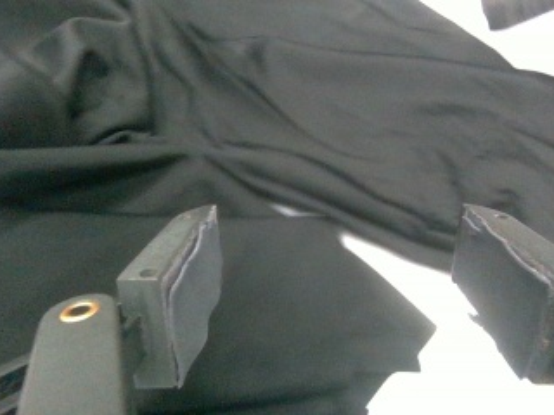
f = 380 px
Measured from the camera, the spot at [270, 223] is 0.161 m away.
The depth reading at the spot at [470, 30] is 0.268 m.
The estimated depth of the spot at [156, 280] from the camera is 0.065 m.
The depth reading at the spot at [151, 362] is 0.067 m.
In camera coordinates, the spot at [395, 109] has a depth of 0.207 m.
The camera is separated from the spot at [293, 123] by 0.189 m.
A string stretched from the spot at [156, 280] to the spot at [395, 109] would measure 0.180 m.
